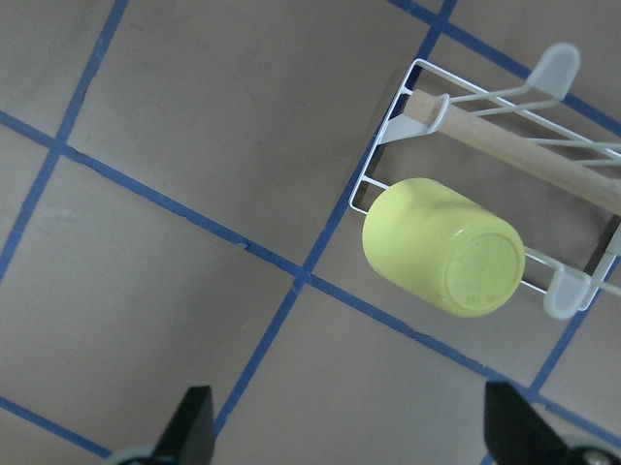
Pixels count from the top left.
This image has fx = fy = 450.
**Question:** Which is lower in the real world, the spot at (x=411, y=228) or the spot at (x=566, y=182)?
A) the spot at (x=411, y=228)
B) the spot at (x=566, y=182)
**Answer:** A

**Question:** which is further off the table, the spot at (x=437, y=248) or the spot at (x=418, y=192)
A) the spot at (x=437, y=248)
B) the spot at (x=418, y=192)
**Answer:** A

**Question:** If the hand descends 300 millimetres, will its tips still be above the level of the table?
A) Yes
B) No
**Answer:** B

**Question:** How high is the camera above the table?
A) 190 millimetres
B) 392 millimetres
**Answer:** B

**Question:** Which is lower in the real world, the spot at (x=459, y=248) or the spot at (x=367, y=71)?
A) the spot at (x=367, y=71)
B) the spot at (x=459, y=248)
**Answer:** A

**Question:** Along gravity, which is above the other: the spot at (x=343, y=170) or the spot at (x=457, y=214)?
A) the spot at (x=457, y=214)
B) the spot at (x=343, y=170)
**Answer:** A

